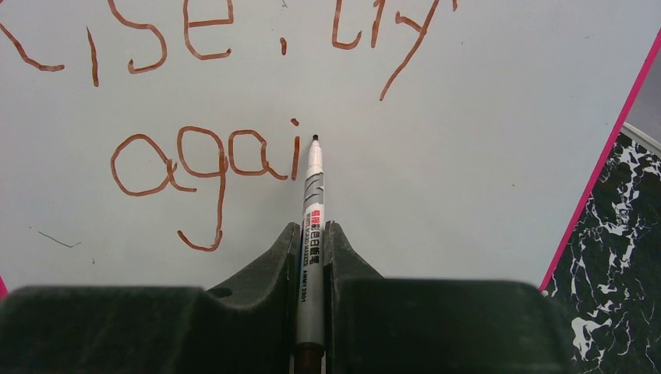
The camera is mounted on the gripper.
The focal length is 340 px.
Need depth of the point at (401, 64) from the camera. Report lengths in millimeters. 189 mm
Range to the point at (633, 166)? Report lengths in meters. 0.433 m
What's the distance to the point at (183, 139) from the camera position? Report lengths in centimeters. 19.2 cm
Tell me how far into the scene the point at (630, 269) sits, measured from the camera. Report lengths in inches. 14.7 in
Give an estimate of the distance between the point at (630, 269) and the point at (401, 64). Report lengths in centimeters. 38.4 cm
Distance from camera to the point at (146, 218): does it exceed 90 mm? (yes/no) Yes
